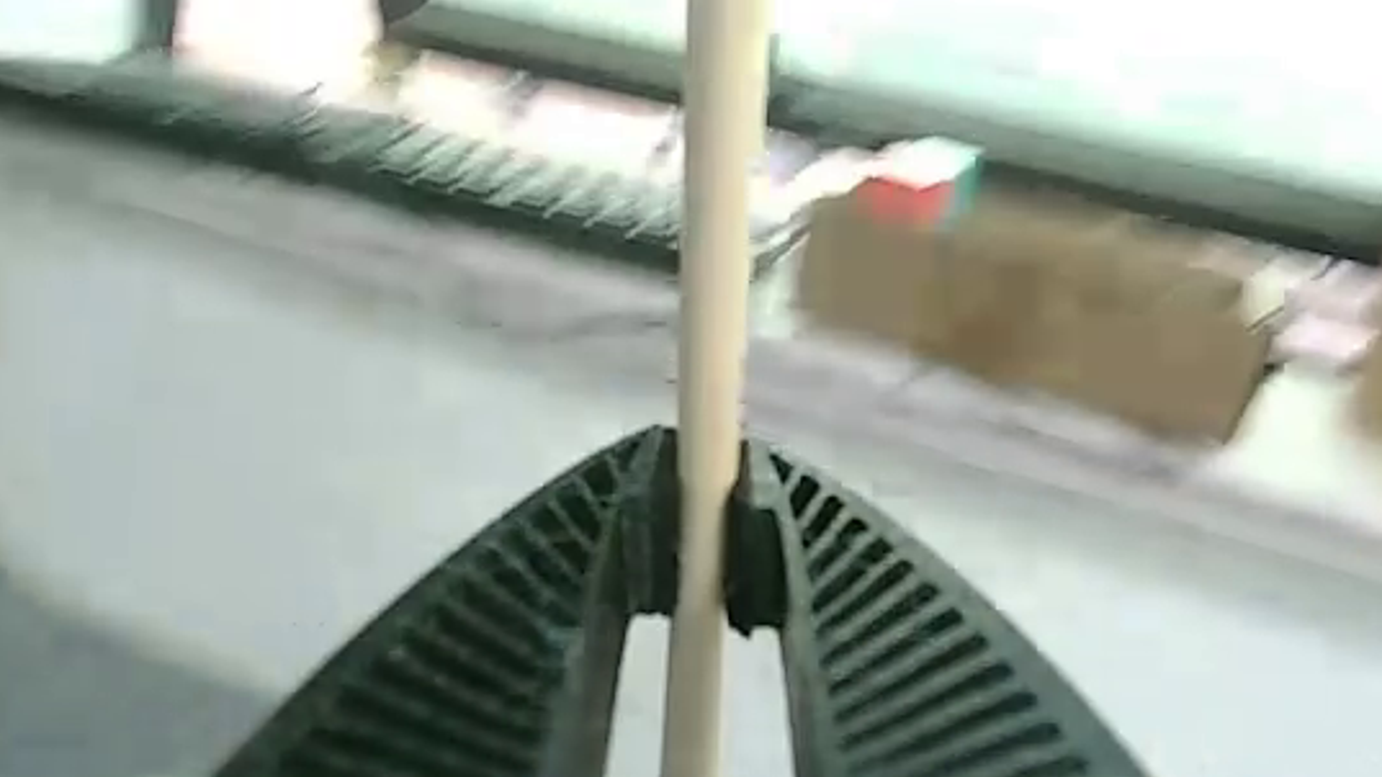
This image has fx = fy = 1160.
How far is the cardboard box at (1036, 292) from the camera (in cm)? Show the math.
Physical size ≈ 17.4 cm
Edge pixels: (812, 226), (1263, 360)
Size in pixels = √((1263 − 812)² + (360 − 226)²) = 470 px
Depth = focal length × physical size ÷ size in pixels = 1160 × 17.4 ÷ 470 = 42.9 cm
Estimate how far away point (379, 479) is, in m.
0.587
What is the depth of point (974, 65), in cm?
77.0
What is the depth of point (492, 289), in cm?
51.8
